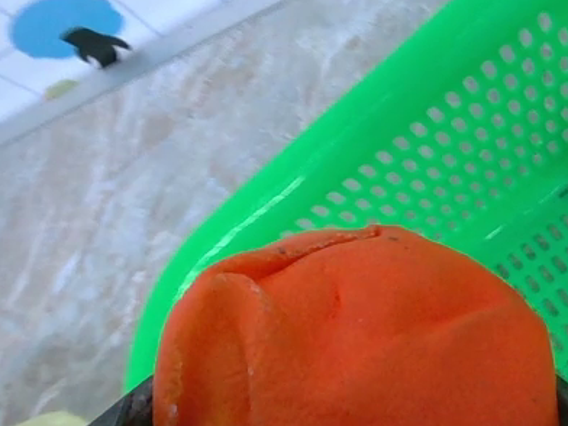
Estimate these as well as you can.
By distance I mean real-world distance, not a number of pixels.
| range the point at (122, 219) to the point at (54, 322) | 8.5 centimetres |
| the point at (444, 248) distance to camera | 10.2 centimetres |
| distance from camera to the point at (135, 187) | 37.7 centimetres |
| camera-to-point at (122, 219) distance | 37.6 centimetres |
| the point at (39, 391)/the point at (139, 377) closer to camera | the point at (139, 377) |
